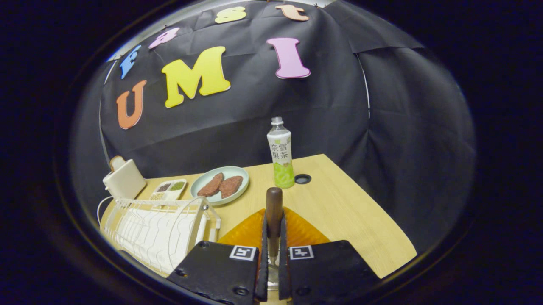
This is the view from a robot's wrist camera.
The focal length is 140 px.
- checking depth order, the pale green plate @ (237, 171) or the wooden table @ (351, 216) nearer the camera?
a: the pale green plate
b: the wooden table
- b: the wooden table
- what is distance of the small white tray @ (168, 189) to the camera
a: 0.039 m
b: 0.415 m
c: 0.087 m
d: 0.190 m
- b: 0.415 m
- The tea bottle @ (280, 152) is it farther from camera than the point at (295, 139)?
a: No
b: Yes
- a: No
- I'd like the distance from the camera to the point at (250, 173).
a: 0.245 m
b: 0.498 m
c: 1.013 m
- b: 0.498 m
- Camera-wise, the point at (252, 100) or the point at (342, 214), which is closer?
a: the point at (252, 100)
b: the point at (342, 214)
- b: the point at (342, 214)
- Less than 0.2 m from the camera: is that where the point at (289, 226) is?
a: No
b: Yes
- b: Yes
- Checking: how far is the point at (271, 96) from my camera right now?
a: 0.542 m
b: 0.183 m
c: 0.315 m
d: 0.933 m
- a: 0.542 m
